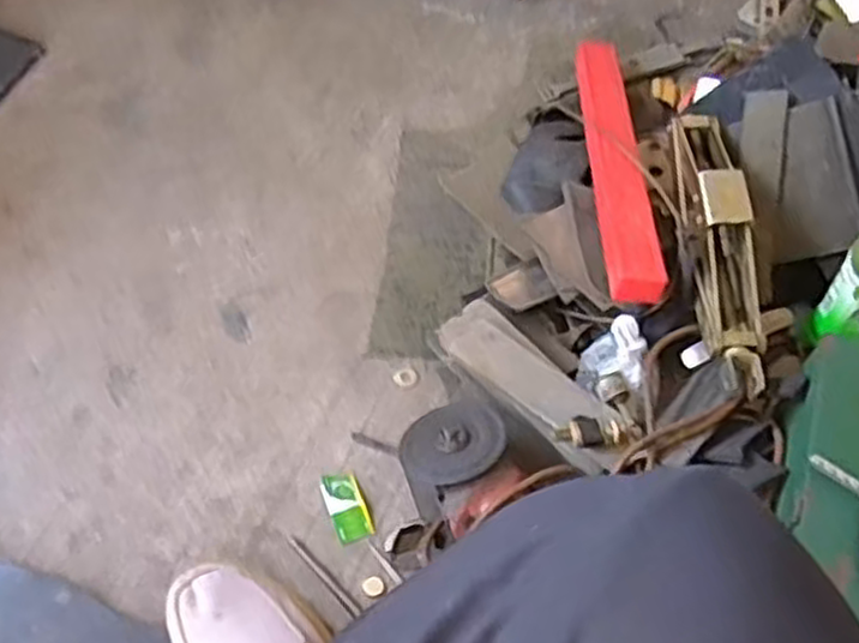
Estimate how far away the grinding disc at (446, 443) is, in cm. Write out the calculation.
Edges: (399, 443), (507, 443)
Physical size ≈ 9.4 cm
Size in pixels = 507 − 399 = 108 px
Focal length ≈ 880 px
Distance from the camera = focal length × physical size ÷ size in pixels = 880 × 9.4 ÷ 108 = 76.6 cm
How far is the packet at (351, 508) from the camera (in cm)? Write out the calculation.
Edges: (333, 474), (358, 541)
Physical size ≈ 6.5 cm
Size in pixels = √((358 − 333)² + (541 − 474)²) = 72 px
Distance from the camera = focal length × physical size ÷ size in pixels = 880 × 6.5 ÷ 72 = 79.4 cm
